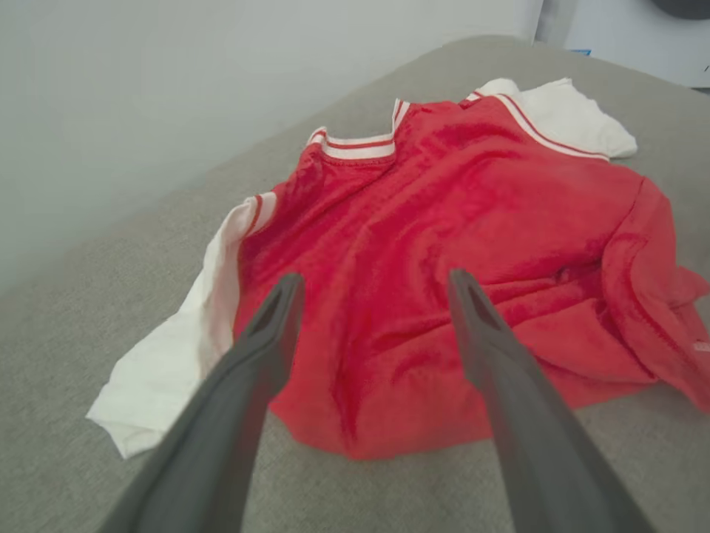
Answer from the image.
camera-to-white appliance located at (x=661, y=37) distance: 84 cm
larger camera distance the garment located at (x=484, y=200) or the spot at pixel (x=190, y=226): the spot at pixel (x=190, y=226)
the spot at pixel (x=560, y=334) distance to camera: 18 cm
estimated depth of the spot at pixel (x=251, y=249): 24 cm
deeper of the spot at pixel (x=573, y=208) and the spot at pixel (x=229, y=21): the spot at pixel (x=229, y=21)
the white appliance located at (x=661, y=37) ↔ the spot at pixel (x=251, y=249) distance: 123 cm
